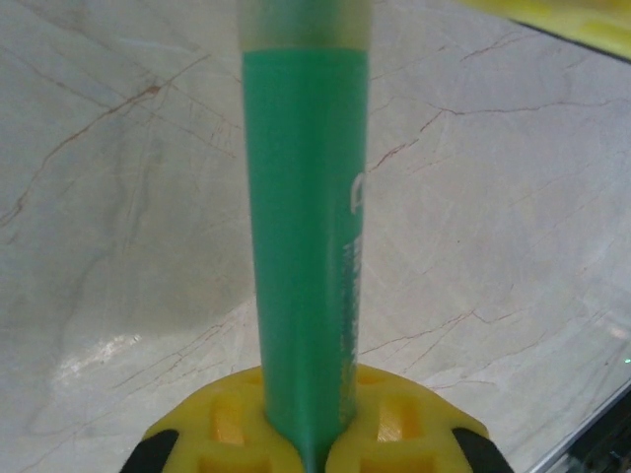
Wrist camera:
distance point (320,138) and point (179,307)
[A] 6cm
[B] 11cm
A
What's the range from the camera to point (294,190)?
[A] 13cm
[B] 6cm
B
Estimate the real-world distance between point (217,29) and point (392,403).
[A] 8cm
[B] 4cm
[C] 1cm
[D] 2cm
A
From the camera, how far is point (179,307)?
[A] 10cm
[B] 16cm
A
